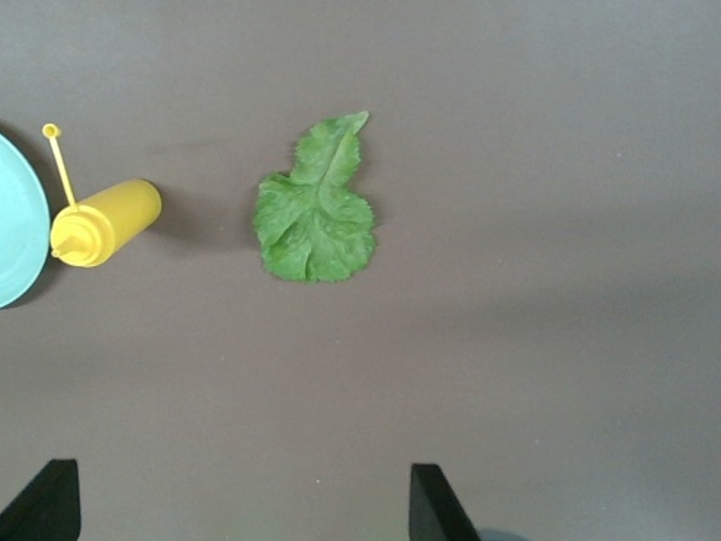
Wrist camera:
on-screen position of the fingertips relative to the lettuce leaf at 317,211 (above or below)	below
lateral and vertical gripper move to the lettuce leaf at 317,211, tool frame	43 millimetres right / 73 millimetres up
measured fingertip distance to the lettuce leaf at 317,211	385 millimetres
